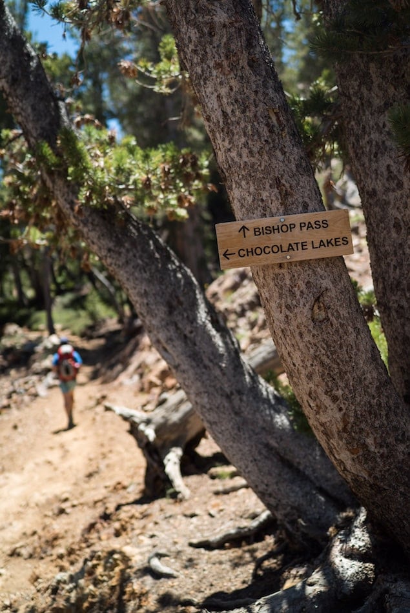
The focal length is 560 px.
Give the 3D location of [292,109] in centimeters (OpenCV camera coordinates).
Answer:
(72, -161, 460)

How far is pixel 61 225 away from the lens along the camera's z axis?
18.4 ft

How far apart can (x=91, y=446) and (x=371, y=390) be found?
7.75 m

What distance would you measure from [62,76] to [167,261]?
29.5ft

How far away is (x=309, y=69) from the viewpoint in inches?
756

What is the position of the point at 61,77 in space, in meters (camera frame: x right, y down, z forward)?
(-3.04, -4.84, 11.92)

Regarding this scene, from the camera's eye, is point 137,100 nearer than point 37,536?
No

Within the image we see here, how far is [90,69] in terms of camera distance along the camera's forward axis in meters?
16.7

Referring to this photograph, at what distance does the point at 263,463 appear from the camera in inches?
188

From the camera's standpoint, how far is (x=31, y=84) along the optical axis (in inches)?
198

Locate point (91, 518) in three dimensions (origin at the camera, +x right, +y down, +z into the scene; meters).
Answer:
(-1.44, 2.70, 7.18)

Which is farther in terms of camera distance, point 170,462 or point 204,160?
point 170,462

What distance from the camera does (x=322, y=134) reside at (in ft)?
14.4

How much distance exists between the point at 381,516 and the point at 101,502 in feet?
16.2

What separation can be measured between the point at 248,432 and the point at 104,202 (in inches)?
90.2

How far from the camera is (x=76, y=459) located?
975 centimetres

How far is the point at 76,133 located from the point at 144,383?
810cm

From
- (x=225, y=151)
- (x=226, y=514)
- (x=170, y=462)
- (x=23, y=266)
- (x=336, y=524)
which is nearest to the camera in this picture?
(x=225, y=151)

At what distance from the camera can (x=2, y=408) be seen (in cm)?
1443

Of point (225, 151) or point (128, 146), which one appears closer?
point (225, 151)

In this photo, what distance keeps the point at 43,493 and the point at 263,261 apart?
6.54 meters

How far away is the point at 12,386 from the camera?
1582 centimetres

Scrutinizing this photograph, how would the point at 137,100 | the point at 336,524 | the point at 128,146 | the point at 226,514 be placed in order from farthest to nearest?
the point at 137,100, the point at 226,514, the point at 128,146, the point at 336,524
